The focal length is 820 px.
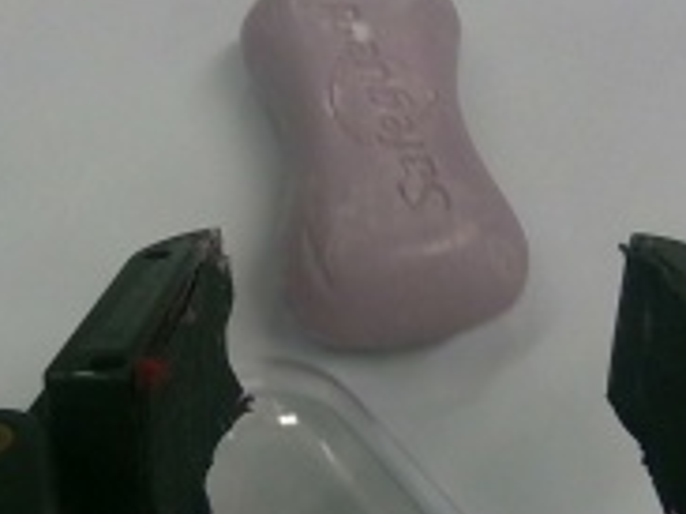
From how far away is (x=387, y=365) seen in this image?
175mm

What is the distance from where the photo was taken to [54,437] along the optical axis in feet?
0.239

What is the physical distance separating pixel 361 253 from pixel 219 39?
91 millimetres

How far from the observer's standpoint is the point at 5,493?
0.210 feet

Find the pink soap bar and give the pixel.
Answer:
(380, 159)

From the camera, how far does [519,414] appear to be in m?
0.170

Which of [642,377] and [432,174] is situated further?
[432,174]

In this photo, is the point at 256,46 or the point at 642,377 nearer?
the point at 642,377

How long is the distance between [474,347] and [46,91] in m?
0.124

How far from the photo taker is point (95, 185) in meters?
0.195

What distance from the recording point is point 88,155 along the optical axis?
0.654ft

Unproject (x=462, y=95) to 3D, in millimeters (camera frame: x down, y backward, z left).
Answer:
(-41, -207, -30)

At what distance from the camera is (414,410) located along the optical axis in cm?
17.1

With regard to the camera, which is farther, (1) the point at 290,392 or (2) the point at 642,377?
(1) the point at 290,392

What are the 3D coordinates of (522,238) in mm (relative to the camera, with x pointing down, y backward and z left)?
(-4, -164, -36)

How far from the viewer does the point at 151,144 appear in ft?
0.658

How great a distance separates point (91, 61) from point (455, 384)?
0.124 m

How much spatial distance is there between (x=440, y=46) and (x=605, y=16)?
66 millimetres
